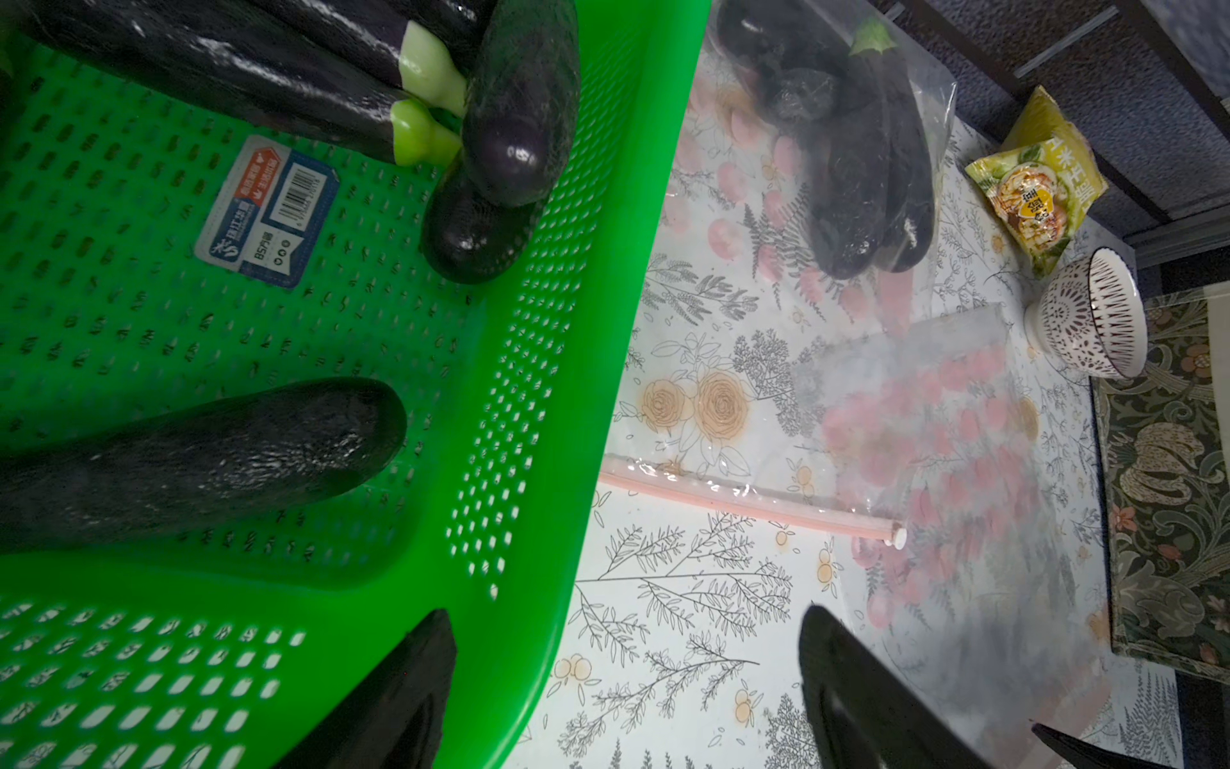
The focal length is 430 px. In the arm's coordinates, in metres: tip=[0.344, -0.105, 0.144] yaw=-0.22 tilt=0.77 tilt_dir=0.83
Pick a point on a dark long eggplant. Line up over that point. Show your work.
Dark long eggplant: pixel (386, 43)
Spot straight below the gripper: (581, 596)
Gap right in the image: about -0.065 m
Gap up in the image: about 0.190 m
Image right, in the arm's axes = (cos(yaw), sin(yaw)) = (cos(-0.22), sin(-0.22)) = (0.976, -0.218)
Image up, in the arm's axes = (-sin(yaw), cos(yaw)) = (0.218, 0.976)
Move = gap right * image right + gap up * image up = -0.065 * (0.976, -0.218) + 0.190 * (0.218, 0.976) = (-0.022, 0.200) m
Goal = tip + move = (0.344, -0.105) + (-0.022, 0.200) = (0.322, 0.095) m
Distance to move = sqrt((-0.022)^2 + 0.200^2) = 0.201 m
Already lined up (within 0.02 m)? 0.201 >= 0.02, so no
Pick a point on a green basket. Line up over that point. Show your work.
Green basket: pixel (186, 650)
Spot straight below the gripper: (581, 596)
Gap right in the image: about -0.103 m
Gap up in the image: about -0.020 m
Image right, in the arm's axes = (cos(yaw), sin(yaw)) = (cos(-0.22), sin(-0.22)) = (0.976, -0.218)
Image up, in the arm's axes = (-sin(yaw), cos(yaw)) = (0.218, 0.976)
Move = gap right * image right + gap up * image up = -0.103 * (0.976, -0.218) + (-0.020) * (0.218, 0.976) = (-0.105, 0.003) m
Goal = tip + move = (0.344, -0.105) + (-0.105, 0.003) = (0.239, -0.102) m
Distance to move = sqrt((-0.105)^2 + 0.003^2) = 0.105 m
Already lined up (within 0.02 m)? 0.105 >= 0.02, so no
